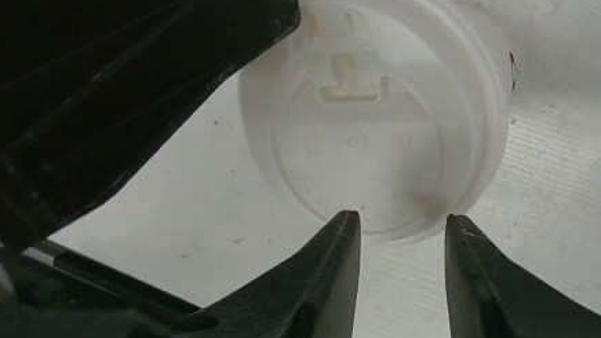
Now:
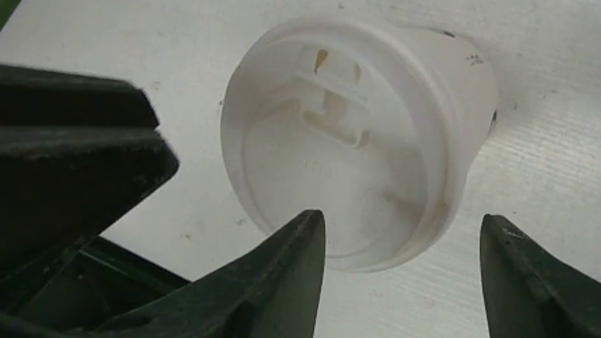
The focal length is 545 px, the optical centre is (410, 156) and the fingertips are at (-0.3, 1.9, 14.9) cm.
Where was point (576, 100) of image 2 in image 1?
[574, 114]
